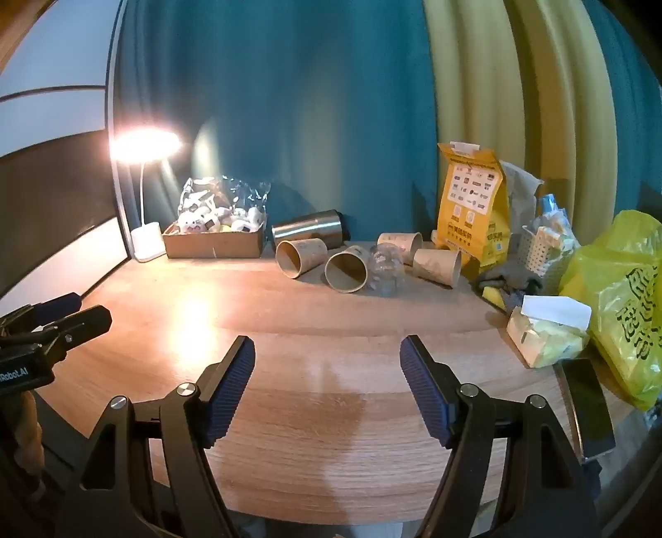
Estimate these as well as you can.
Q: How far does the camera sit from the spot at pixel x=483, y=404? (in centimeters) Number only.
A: 6
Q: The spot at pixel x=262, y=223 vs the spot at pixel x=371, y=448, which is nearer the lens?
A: spot at pixel x=371, y=448
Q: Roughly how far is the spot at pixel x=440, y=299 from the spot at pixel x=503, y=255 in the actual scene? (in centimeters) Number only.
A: 18
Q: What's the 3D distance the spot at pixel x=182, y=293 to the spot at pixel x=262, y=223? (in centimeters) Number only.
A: 24
